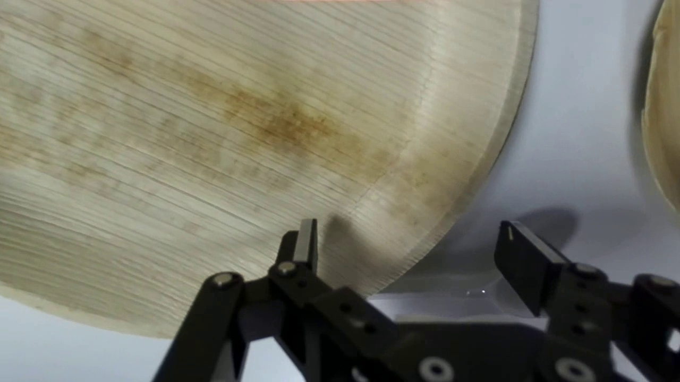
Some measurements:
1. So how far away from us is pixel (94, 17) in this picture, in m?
0.139
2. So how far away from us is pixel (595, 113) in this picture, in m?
0.191
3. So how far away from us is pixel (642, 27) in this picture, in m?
0.177
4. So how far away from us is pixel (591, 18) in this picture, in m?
0.173
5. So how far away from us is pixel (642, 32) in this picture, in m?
0.178
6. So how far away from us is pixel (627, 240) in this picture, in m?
0.225
